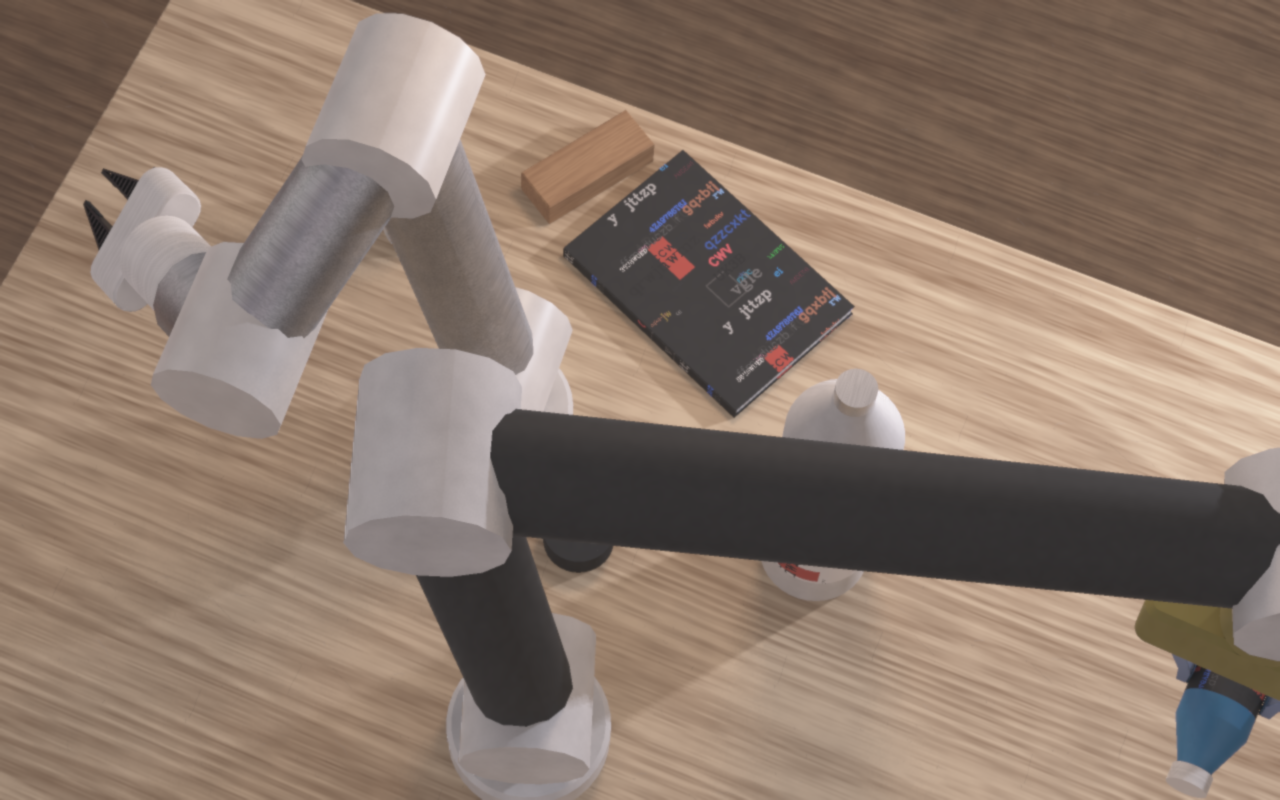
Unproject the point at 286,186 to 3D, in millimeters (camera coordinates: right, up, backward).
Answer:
(-234, 141, -1646)

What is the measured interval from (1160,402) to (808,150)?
3.305 feet

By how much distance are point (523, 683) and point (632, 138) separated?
0.595 metres

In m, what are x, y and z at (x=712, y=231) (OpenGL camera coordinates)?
(0.062, 0.143, -2.113)

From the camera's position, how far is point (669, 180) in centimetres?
213.2

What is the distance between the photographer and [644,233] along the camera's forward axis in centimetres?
211.0

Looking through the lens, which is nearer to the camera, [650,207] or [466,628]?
[466,628]

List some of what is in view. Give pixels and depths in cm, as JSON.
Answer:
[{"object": "block", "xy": [587, 166], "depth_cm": 211.6}]

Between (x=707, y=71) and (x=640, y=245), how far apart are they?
0.987 metres

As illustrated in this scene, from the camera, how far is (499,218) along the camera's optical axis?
2127mm

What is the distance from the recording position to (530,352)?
6.267 feet

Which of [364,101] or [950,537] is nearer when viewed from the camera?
[950,537]

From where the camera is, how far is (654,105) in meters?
3.027

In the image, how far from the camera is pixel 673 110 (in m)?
3.025

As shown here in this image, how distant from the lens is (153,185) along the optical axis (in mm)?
1795

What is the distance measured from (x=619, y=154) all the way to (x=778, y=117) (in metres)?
0.932

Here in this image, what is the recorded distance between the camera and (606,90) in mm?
3033

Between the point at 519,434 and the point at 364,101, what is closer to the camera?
the point at 519,434
